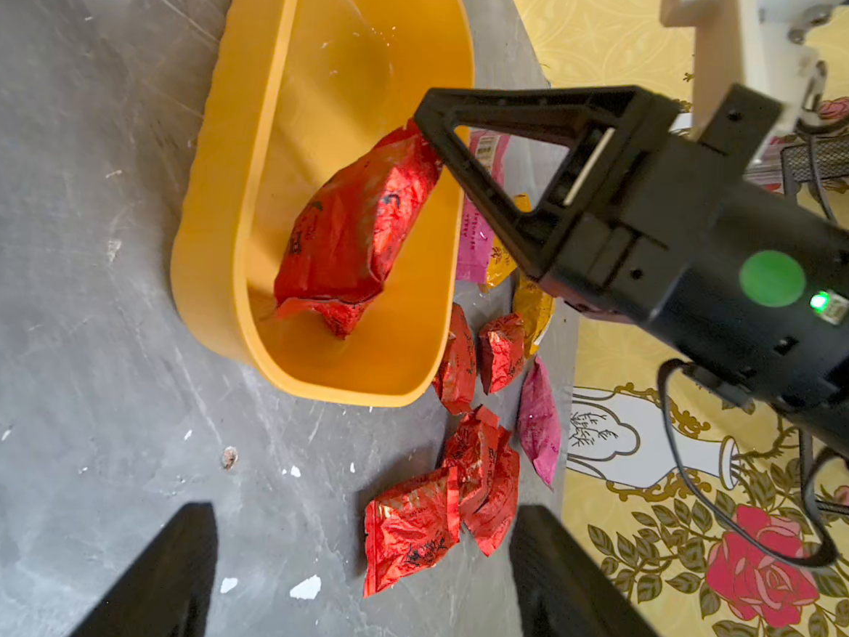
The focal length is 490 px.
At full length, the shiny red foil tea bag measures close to 3 inches.
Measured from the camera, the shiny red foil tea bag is 8 inches away.
